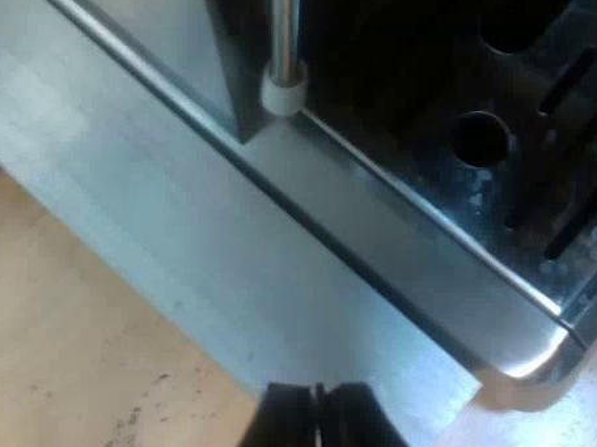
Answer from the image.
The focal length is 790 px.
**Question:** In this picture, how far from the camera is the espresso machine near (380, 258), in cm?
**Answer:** Roughly 25.4 cm

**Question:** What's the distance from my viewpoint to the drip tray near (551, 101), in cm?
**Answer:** Roughly 26.3 cm

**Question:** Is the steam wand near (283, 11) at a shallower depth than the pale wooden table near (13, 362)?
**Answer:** Yes

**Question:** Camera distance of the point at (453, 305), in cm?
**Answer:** Roughly 24.9 cm

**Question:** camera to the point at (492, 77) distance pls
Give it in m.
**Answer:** Roughly 0.265 m

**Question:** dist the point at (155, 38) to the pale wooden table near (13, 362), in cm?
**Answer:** Roughly 13.1 cm

